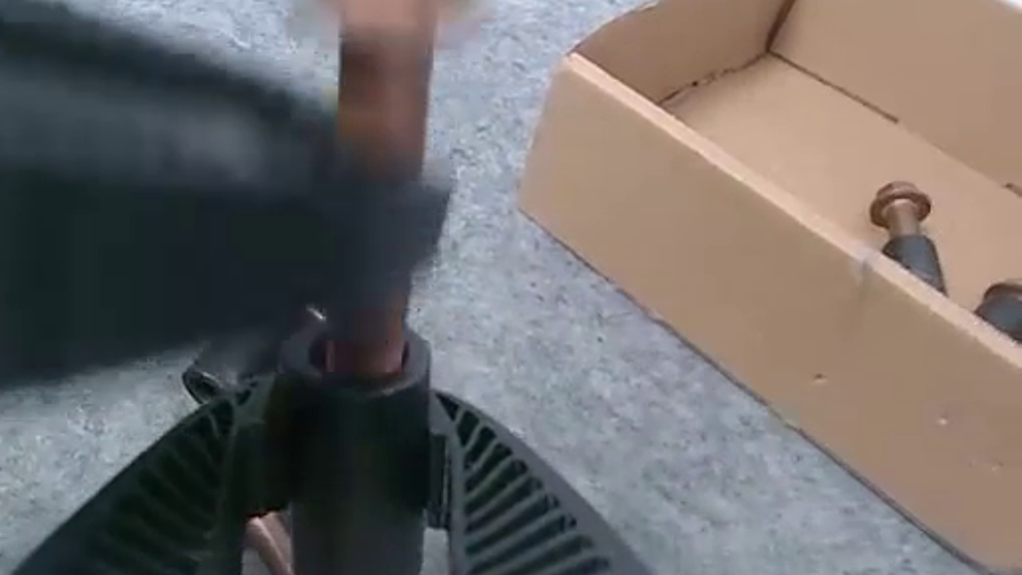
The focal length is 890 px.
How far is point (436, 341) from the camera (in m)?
0.286
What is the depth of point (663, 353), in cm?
29.7
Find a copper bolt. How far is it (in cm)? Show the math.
Location: (899, 205)
Edge pixels: (888, 229), (913, 186)
Apparent size = sqrt((913 - 888)^2 + (229 - 186)^2) = 50 px
Real size ≈ 1.9 cm
Depth = focal length * real size / apparent size = 890 * 1.9 / 50 = 33.8 cm
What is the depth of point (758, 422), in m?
0.283
